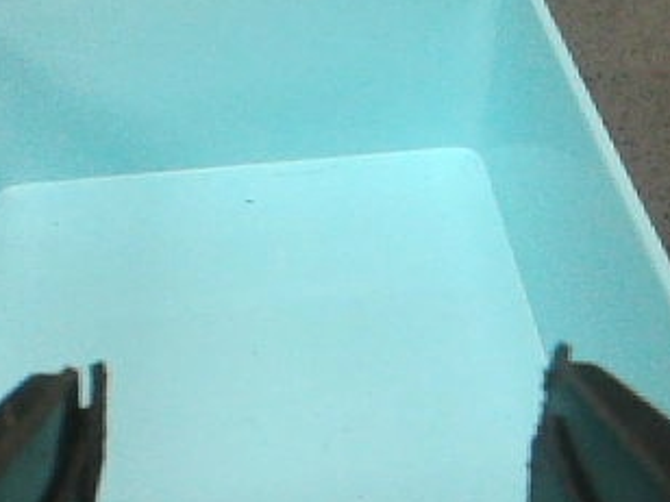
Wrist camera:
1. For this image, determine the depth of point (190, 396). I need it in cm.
38.3 cm
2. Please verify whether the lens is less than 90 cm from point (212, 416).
yes
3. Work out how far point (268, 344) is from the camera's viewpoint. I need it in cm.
40.0 cm
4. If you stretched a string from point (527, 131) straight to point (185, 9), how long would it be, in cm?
14.5 cm
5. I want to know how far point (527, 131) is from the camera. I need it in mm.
397 mm
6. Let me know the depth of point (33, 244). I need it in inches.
17.6 in
